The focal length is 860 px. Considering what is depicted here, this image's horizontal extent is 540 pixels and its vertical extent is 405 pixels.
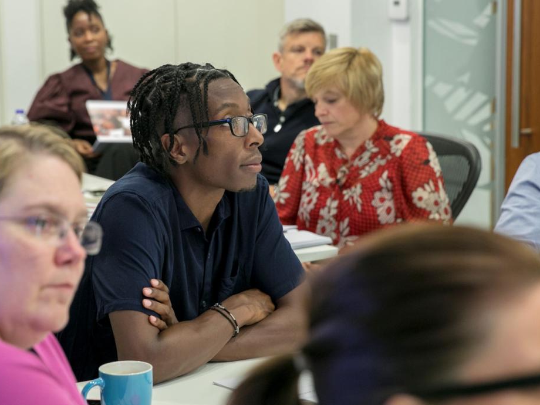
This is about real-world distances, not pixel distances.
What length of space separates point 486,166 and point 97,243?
4186mm

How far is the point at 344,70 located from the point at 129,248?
5.48 feet

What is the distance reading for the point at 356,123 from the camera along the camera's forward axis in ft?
10.2

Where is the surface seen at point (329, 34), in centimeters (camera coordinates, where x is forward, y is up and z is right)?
(560, 109, 39)

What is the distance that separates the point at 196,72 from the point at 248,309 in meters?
0.54

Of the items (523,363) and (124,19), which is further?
(124,19)

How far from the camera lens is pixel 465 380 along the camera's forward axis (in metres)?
0.59

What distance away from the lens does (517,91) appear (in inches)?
186

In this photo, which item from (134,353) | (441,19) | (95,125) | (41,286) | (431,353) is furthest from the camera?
(441,19)

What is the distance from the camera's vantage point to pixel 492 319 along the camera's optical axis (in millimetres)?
596

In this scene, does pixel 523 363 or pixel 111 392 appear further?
pixel 111 392

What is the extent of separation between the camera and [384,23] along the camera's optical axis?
542 centimetres

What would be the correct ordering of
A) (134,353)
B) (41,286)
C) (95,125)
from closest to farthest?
(41,286), (134,353), (95,125)

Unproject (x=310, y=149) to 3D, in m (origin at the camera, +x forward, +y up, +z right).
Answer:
(3.23, 0.20, 0.15)

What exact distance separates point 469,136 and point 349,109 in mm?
2230

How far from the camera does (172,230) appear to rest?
1835 millimetres

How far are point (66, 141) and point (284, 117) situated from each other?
283 centimetres

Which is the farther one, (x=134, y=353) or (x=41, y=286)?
(x=134, y=353)

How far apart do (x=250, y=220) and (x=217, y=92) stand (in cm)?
31

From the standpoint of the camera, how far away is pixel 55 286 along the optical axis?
3.40 ft

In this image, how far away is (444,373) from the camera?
0.58 meters

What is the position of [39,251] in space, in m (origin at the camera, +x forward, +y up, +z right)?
(1.02, -0.06, -0.28)

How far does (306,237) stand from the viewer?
8.89 ft
